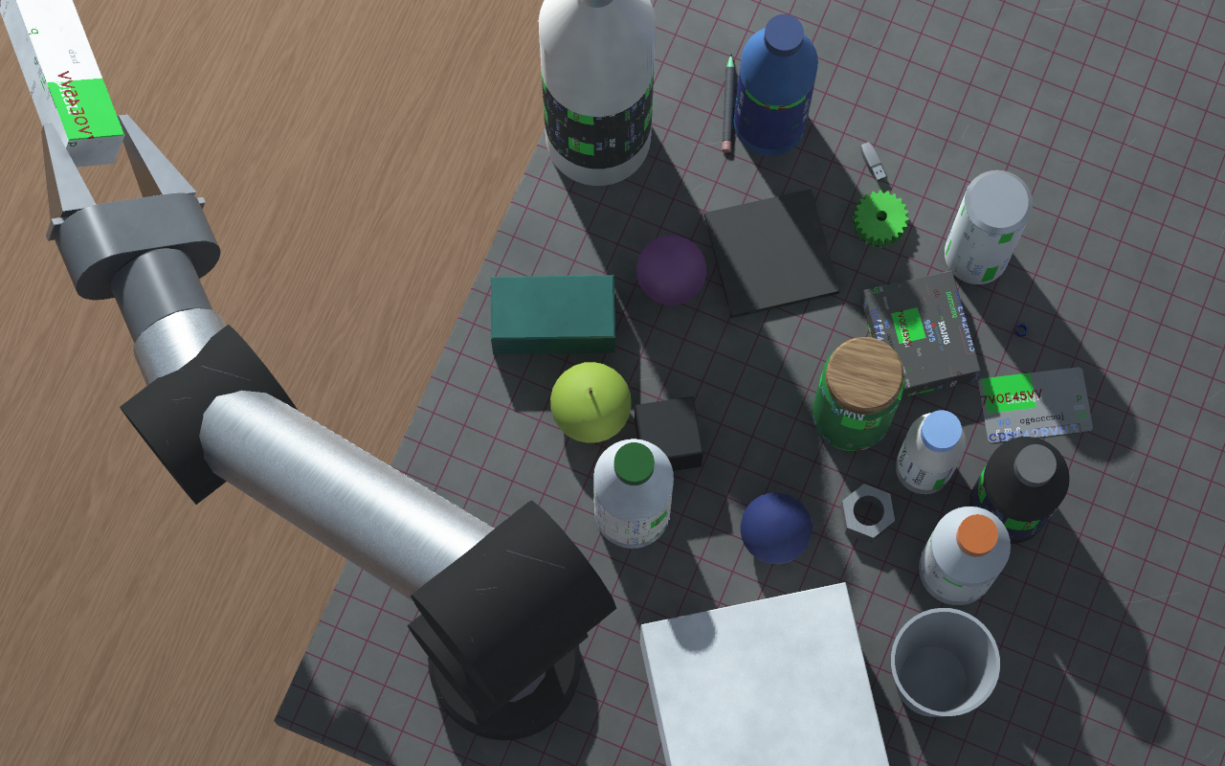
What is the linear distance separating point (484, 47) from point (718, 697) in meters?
1.385

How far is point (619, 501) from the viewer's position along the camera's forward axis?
1.964m

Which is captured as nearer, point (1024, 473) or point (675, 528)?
point (1024, 473)

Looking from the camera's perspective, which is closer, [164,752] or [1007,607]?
[1007,607]

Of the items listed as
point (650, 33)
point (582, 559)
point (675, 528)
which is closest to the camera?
point (582, 559)

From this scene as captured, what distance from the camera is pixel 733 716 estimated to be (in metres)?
1.968

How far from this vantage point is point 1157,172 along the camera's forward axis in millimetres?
2170

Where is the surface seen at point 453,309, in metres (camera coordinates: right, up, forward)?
(-0.188, 0.086, 3.083)

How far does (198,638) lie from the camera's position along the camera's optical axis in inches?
117.17

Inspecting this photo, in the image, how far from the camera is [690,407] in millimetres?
2065

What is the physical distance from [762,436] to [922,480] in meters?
0.138

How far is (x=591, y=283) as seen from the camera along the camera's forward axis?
2.096m

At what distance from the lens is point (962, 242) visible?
207.2 centimetres

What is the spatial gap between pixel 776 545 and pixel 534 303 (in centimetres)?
27.6

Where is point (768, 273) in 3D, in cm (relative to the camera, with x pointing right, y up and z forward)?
(12.8, 9.0, 213.7)

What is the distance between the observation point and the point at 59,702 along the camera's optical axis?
295.6 centimetres

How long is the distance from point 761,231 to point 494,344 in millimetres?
242

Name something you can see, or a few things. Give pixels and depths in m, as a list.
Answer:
- jar [858,394]: 1.991 m
- bottle [775,87]: 2.041 m
